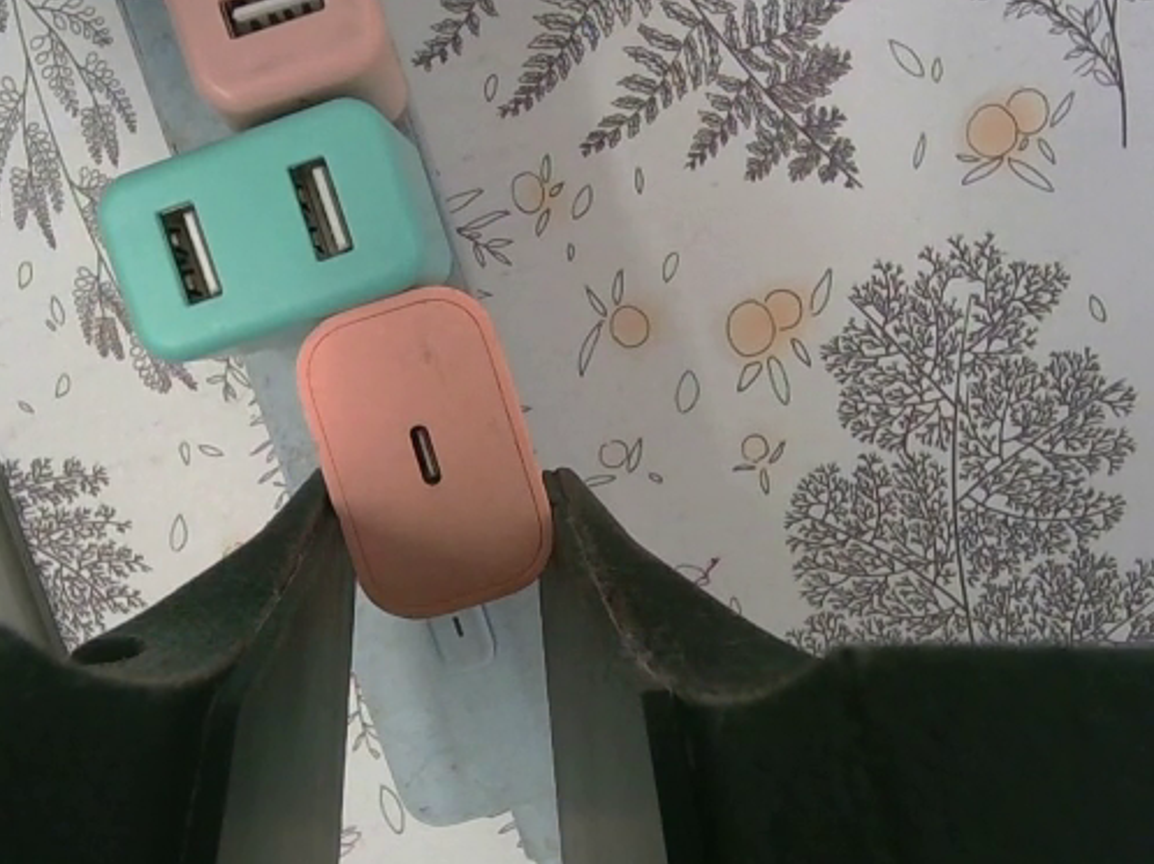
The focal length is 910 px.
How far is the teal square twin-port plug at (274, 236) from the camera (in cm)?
11.4
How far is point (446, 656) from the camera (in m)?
0.161
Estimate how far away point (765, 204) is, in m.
0.182
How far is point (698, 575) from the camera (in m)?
0.190
